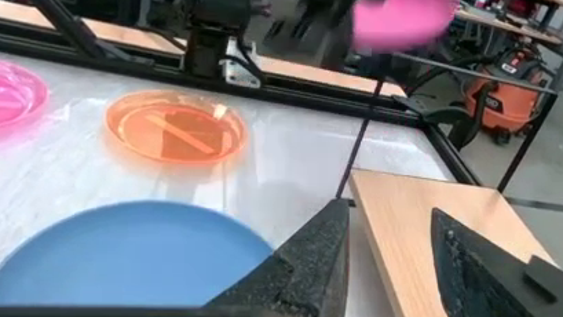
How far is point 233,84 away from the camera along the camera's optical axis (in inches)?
24.93

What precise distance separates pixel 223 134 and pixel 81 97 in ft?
0.542

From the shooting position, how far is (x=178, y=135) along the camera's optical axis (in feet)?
1.691

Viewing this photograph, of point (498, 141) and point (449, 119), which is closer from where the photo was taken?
point (449, 119)

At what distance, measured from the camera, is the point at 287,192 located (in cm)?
48.5

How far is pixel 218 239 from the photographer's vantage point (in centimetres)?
37.7

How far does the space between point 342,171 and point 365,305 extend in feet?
0.645

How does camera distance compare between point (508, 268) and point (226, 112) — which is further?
point (226, 112)

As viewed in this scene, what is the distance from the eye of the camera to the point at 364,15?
0.390 metres

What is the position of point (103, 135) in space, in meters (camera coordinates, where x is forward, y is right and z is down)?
(0.489, -0.182, -0.025)

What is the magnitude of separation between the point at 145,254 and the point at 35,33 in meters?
0.414

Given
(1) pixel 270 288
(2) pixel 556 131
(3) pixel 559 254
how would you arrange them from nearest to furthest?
(1) pixel 270 288
(3) pixel 559 254
(2) pixel 556 131

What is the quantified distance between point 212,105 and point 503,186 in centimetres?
37.7

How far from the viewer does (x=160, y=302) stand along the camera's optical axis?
33.2 cm

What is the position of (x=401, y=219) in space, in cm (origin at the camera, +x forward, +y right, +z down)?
(41.1, 11.3, 5.7)

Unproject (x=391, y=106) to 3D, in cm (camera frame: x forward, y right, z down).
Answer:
(72.4, 18.5, -8.6)

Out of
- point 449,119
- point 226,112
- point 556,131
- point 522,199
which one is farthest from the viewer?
point 556,131

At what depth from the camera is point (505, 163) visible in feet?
8.270

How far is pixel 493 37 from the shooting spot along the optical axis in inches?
120.86

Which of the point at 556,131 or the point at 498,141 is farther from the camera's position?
the point at 556,131

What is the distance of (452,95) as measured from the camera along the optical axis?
9.740 ft

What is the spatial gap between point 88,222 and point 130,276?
51 millimetres

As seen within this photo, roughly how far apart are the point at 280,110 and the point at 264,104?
0.078ft
